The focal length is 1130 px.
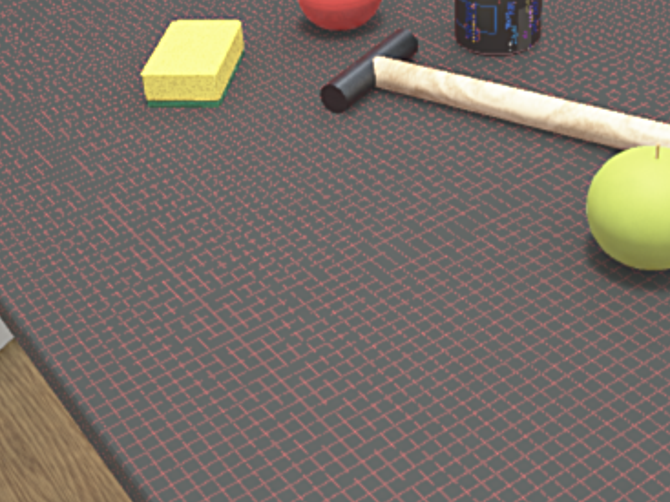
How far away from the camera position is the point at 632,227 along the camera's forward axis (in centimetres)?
68.4

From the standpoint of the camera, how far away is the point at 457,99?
2.911 feet

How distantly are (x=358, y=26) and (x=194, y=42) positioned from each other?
164 millimetres

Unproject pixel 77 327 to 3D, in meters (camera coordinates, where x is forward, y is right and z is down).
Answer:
(0.719, -0.165, 0.049)

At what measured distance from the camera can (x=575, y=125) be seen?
0.838 metres

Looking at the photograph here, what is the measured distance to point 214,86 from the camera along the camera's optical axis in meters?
0.922

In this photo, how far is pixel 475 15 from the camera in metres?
0.947

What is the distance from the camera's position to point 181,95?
36.69 inches

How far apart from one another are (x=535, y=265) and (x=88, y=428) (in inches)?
11.78

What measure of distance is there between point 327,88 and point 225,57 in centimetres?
10.2

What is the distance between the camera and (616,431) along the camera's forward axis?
2.026 ft

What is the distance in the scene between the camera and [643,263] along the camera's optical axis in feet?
2.296

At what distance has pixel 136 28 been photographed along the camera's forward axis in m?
1.074

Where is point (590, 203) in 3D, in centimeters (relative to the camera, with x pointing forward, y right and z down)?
(70.9, 15.8, -3.0)

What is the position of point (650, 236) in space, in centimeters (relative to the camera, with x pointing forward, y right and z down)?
(68.1, 18.7, -0.9)
